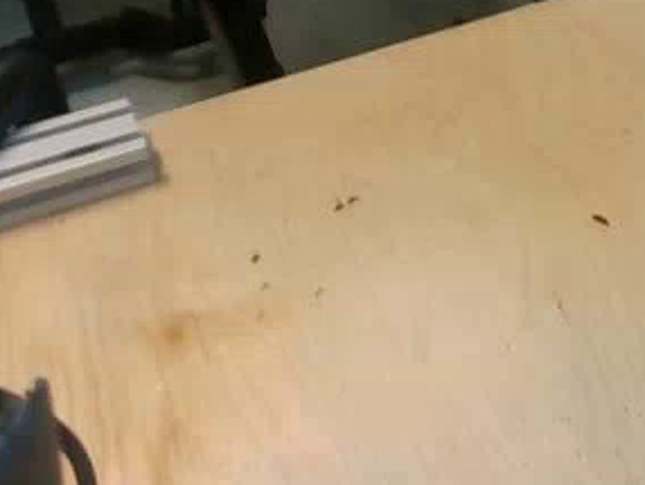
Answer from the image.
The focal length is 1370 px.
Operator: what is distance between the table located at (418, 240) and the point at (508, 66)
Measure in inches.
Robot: roughly 4.9 inches
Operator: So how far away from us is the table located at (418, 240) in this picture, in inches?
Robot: roughly 21.8 inches
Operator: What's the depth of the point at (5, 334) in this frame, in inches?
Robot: roughly 21.6 inches
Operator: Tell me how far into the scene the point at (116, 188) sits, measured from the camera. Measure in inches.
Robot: roughly 23.7 inches
